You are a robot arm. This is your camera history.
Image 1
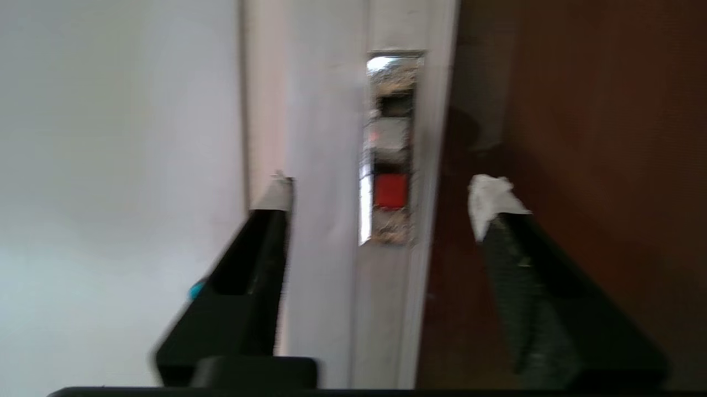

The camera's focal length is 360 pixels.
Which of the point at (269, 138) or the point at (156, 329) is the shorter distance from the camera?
the point at (269, 138)

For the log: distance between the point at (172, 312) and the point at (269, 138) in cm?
roughly 30.7 cm

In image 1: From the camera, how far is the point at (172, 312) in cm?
roughly 50.5 cm

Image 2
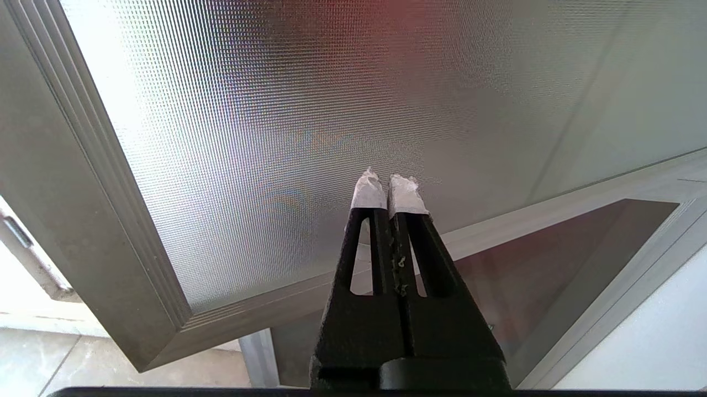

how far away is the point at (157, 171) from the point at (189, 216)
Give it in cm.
roughly 3.2 cm

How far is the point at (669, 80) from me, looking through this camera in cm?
roughly 30.7 cm

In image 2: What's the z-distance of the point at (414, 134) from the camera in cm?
roughly 22.7 cm

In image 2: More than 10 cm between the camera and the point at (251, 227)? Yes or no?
yes

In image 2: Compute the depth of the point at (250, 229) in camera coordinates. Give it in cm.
roughly 21.7 cm

